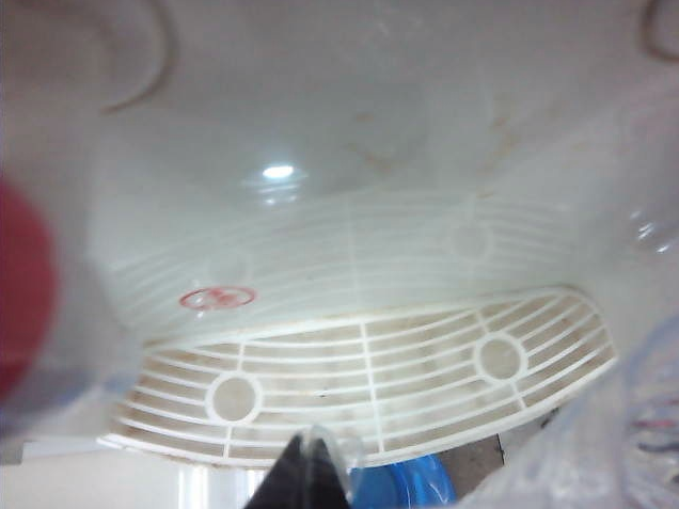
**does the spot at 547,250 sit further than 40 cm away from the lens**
nope

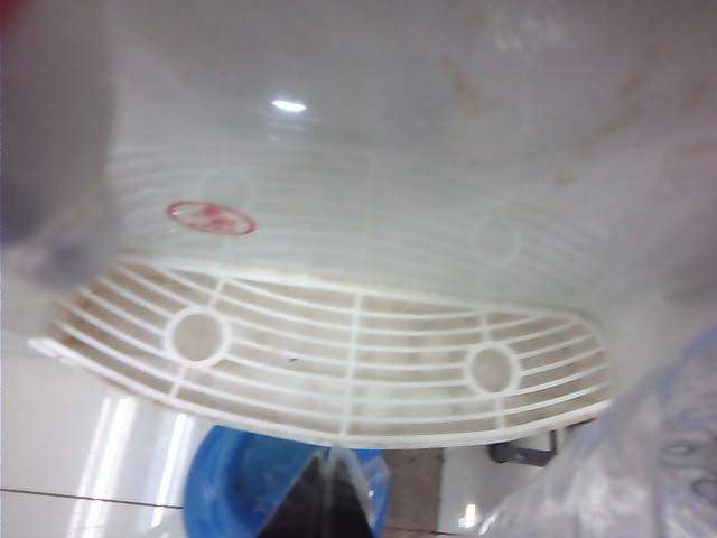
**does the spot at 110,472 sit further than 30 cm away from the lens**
yep

